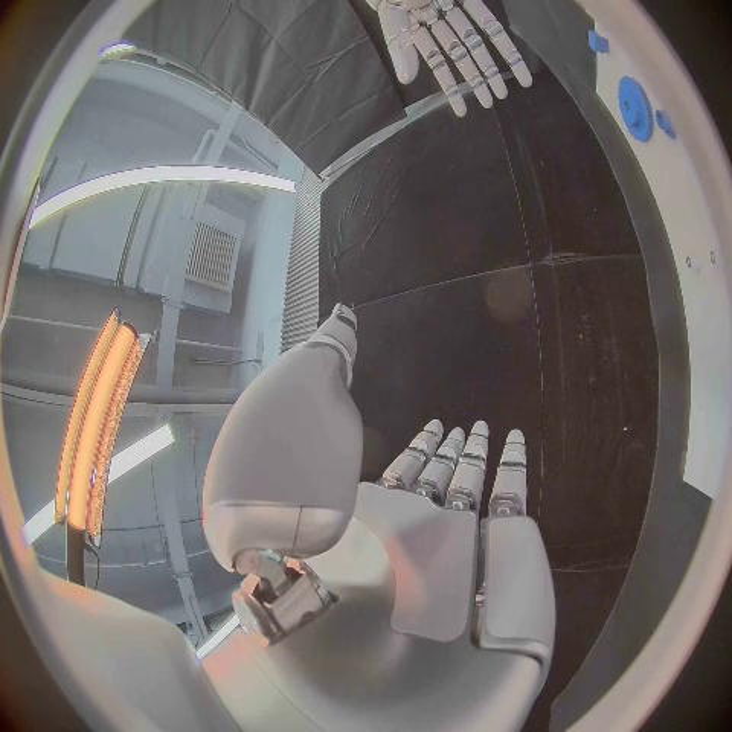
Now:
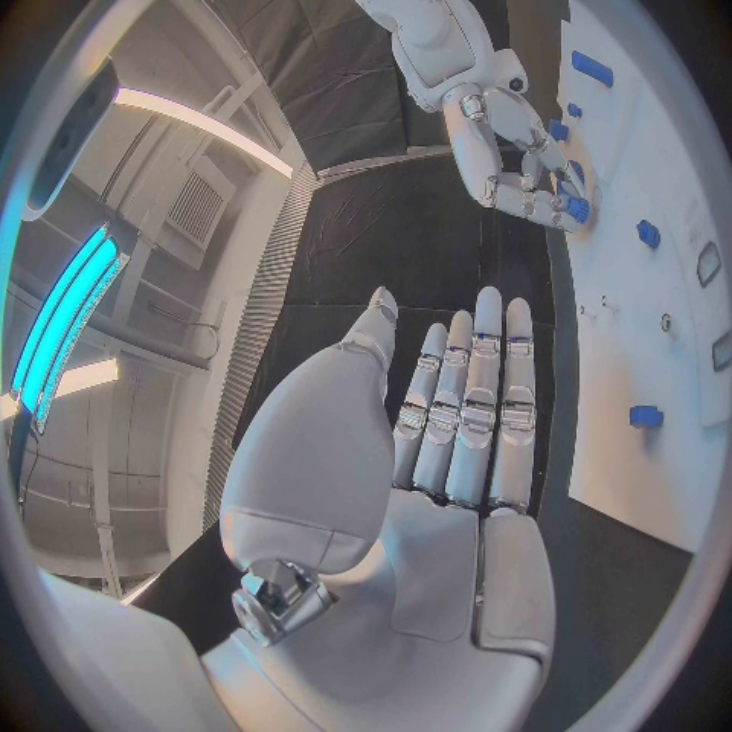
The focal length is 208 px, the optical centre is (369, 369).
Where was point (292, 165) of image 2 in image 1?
[292, 178]
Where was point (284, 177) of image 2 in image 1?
[288, 193]
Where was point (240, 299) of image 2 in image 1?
[275, 326]
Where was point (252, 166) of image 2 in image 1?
[254, 195]
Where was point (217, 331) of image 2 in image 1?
[260, 364]
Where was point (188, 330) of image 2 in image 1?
[233, 370]
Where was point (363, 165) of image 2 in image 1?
[365, 147]
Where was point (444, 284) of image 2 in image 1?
[487, 242]
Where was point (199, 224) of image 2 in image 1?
[219, 270]
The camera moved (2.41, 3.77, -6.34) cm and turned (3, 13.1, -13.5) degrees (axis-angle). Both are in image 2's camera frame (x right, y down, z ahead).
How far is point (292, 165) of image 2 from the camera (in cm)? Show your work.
Same point in image 1: (292, 178)
Lens distortion: too large to triangulate
Estimated depth ≈ 143.2 cm
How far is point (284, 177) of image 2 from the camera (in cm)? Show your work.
Same point in image 1: (288, 193)
Lens distortion: too large to triangulate
Estimated depth ≈ 143.0 cm
